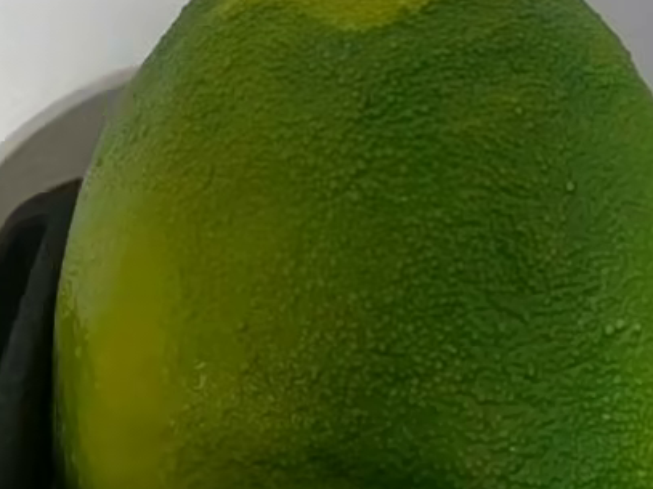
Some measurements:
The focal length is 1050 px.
Q: Tell me how far into the scene the surface at <276, 412> sits, measured from the camera. In inches, please.
A: About 3.2 in.
Q: What distance separates the fruit at <382, 353> from the camera? In inches, please.
A: Around 3.2 in.
Q: Work out how far the surface at <467, 68> is from the fruit at <382, 353>. In inches, please.
A: That's roughly 1.0 in.
Q: How far does the camera sit from the surface at <475, 331>? In inches, please.
A: 3.2 in or so.
Q: How far away from the viewer does the surface at <519, 332> sit? In inches, please.
A: Its depth is about 3.2 in.
Q: Using depth, how far is the surface at <21, 403> from the surface at <620, 98>? In inches, please.
A: Straight line: 2.4 in.
Q: Where along the depth axis is the surface at <620, 98>, counting from the camera? In inches, please.
A: Its depth is about 3.6 in.
